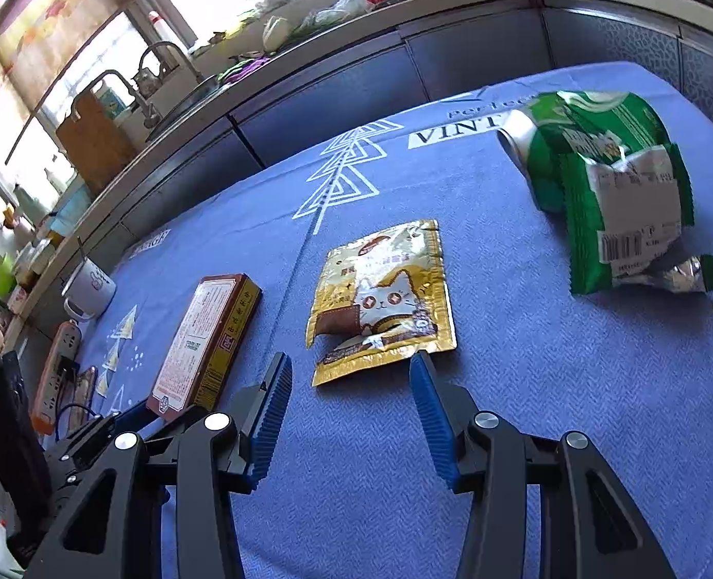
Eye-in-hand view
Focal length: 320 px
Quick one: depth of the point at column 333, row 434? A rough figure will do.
~0.15 metres.
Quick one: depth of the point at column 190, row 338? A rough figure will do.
~0.21 metres.
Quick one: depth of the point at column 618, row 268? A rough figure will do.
~0.11 metres.
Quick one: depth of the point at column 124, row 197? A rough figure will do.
~0.57 metres.
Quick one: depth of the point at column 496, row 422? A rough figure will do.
~0.08 metres.
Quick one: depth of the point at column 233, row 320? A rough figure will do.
~0.21 metres.
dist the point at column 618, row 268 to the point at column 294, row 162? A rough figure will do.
~0.37 metres.
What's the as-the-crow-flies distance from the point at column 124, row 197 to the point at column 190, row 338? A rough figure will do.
~0.61 metres.
